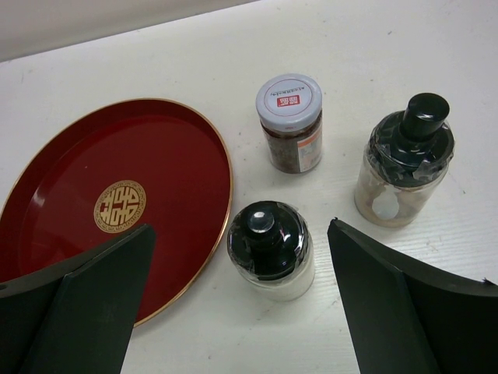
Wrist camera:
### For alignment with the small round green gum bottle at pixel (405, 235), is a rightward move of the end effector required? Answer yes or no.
not in this picture

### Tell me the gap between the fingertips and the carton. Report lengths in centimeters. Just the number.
not found

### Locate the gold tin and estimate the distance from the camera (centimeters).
no gold tin visible

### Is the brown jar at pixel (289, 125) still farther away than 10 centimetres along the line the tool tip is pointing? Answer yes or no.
yes

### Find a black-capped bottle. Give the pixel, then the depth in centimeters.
(268, 248), 19.4 centimetres

